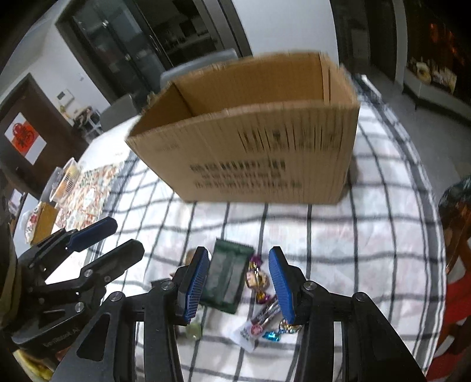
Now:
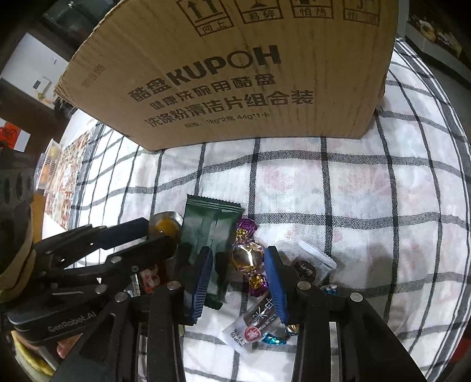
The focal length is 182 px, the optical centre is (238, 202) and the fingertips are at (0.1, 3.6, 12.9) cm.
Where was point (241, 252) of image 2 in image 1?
[251, 276]
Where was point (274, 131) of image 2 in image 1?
[277, 200]
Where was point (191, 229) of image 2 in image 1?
[218, 262]
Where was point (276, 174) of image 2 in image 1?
[277, 228]
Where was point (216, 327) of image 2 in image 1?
[229, 329]
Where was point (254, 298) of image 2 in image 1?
[258, 306]
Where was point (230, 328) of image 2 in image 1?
[240, 329]
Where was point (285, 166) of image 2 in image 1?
[283, 224]
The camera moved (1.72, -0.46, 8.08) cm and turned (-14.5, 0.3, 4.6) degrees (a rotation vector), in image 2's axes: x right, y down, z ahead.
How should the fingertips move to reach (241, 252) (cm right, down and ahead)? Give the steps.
Same point in image 1: (251, 276)
Lens distortion: too large to triangulate
Depth ≈ 13.1 cm
Right of the camera = (x - centre x) × depth / focal length = (241 - 238) × 13.1 / 182 = 0.2 cm
Down from the camera = (y - centre y) × depth / focal length = (252 - 202) × 13.1 / 182 = 3.6 cm
Offset = (right, down, depth) - fingertips = (0.2, 3.6, 13.1) - (0.1, 3.6, 12.9) = (0.1, 0.0, 0.2) cm
Between the fingers? yes
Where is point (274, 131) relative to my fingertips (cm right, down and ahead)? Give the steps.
Same point in image 1: (277, 200)
Lens distortion: too large to triangulate
Depth ≈ 14.1 cm
Right of the camera ≈ 3.0 cm
Down from the camera ≈ -5.9 cm
Offset = (right, down, depth) - fingertips = (3.0, -5.9, 14.1) - (0.1, 3.6, 12.9) = (2.9, -9.5, 1.2) cm
Between the fingers? no
